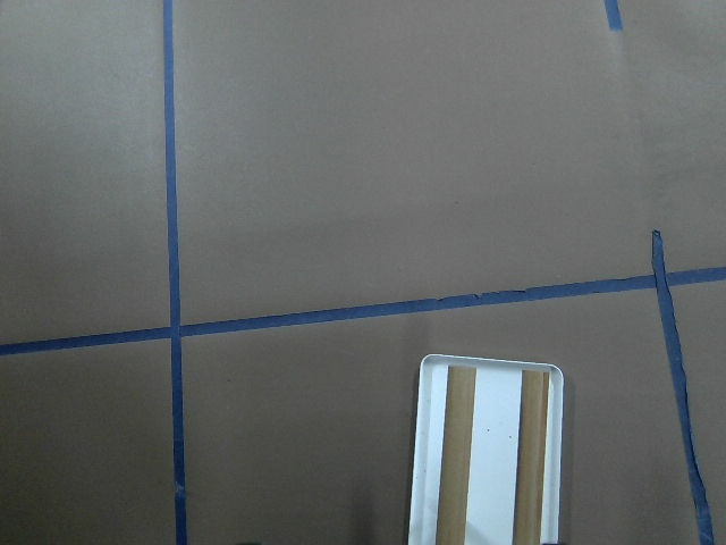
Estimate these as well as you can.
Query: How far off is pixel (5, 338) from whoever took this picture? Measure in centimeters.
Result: roughly 51.0 cm
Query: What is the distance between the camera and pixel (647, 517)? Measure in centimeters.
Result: roughly 37.2 cm
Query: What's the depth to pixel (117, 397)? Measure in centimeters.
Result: roughly 47.5 cm
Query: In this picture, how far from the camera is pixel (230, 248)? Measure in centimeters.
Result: roughly 47.3 cm
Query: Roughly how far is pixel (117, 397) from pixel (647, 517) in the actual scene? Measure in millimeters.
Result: roughly 439 mm
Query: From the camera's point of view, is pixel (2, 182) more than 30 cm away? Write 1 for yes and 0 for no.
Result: 1
